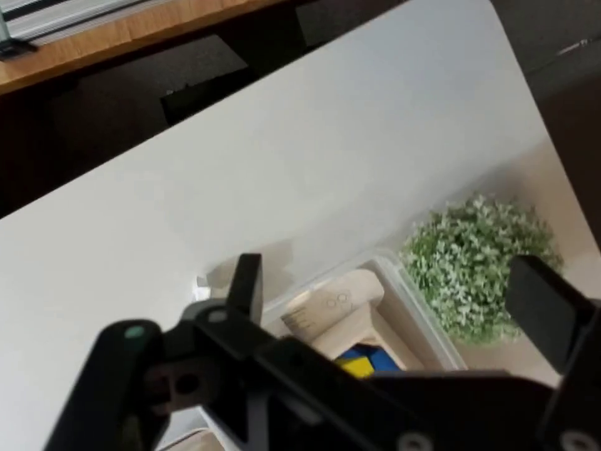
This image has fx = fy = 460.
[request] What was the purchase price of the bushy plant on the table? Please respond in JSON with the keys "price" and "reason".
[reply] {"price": null, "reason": "The purchase price cannot be determined from the photo."}
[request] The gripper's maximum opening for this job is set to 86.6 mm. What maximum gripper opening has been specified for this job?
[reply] The specified maximum gripper opening is 86.6 mm.
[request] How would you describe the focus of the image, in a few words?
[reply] Slightly soft and blurry.
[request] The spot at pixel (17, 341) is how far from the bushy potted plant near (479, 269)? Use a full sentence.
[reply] The distance from the bushy potted plant near (479, 269) to the spot at pixel (17, 341) is 0.480 meters.
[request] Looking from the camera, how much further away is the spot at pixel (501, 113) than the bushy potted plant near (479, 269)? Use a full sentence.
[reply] The depth gap between the bushy potted plant near (479, 269) and the farther spot at pixel (501, 113) is 0.108 meters.
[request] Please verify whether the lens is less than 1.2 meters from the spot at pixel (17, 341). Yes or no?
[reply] yes
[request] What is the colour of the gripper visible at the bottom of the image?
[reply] The gripper is black.
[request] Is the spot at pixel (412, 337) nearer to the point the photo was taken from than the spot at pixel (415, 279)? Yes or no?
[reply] no
